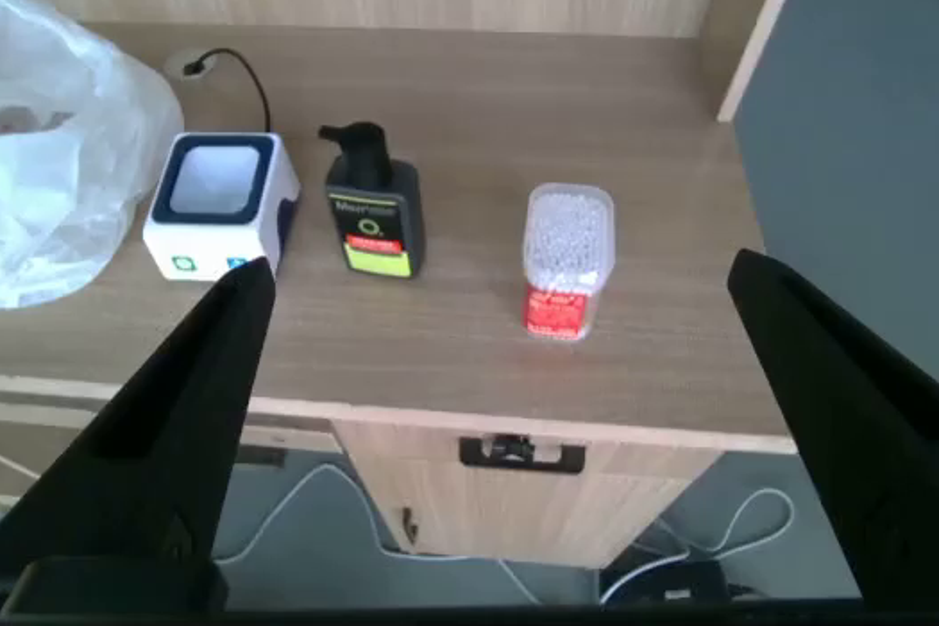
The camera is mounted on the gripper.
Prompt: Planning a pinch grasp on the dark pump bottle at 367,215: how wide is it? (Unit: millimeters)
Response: 64

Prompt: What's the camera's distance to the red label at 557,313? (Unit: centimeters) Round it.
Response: 41

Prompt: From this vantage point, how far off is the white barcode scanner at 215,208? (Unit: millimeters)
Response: 453

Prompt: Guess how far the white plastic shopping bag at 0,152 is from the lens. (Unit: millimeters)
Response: 375

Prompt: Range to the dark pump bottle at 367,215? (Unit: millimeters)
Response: 419

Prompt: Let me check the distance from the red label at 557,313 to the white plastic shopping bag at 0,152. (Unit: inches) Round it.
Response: 15

